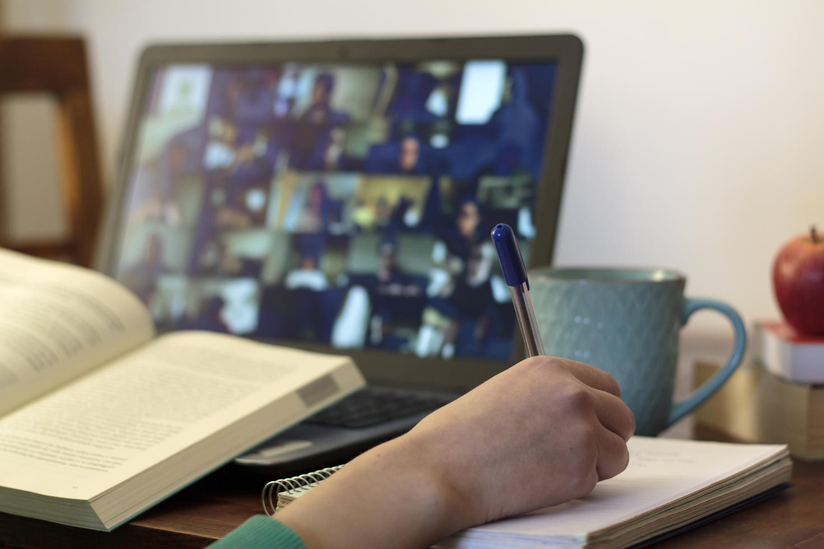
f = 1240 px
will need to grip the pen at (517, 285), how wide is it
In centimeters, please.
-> 1.0 cm
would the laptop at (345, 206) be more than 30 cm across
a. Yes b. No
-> a
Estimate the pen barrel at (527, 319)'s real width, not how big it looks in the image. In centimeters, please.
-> 0.9 cm
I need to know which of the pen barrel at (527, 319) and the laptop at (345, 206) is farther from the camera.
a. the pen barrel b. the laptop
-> b
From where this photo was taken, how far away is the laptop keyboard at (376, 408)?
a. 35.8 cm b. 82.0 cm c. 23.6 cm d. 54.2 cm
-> b
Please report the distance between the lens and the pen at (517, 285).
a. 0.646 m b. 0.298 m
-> a
